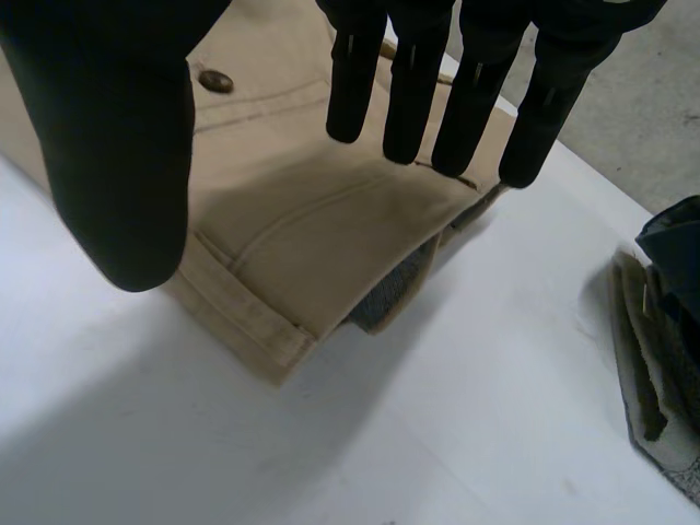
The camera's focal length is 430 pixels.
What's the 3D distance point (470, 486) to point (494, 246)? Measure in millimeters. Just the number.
167
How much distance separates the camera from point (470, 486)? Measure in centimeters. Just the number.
16.3
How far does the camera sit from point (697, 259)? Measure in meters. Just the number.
0.209
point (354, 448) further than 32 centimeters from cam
Nope.
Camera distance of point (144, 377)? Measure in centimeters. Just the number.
13.7
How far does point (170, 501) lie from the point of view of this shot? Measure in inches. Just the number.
4.7
